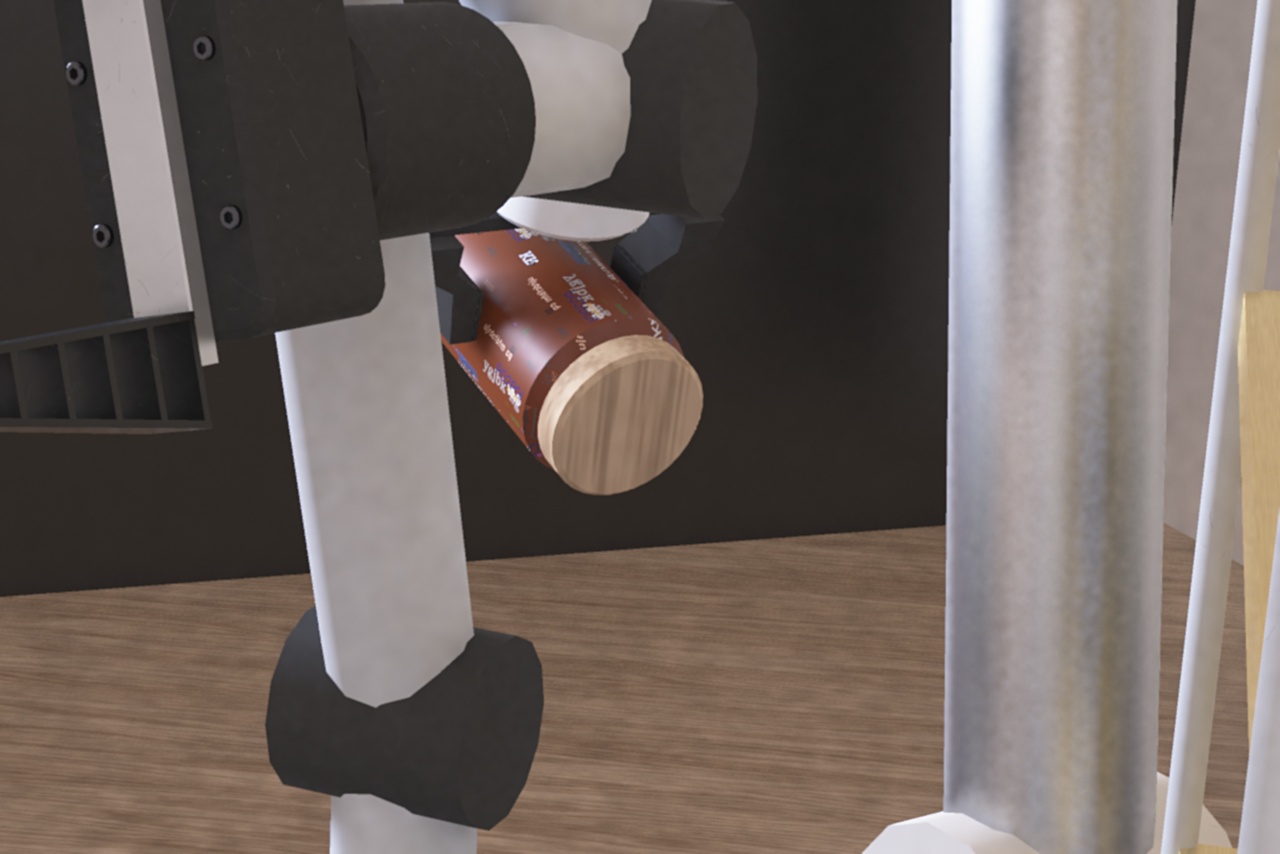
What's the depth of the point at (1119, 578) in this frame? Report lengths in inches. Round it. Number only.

28

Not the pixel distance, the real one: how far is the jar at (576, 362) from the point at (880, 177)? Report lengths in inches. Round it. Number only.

136

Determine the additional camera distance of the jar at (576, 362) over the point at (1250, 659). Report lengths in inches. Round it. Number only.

19

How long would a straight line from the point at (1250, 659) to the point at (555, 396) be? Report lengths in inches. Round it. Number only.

20

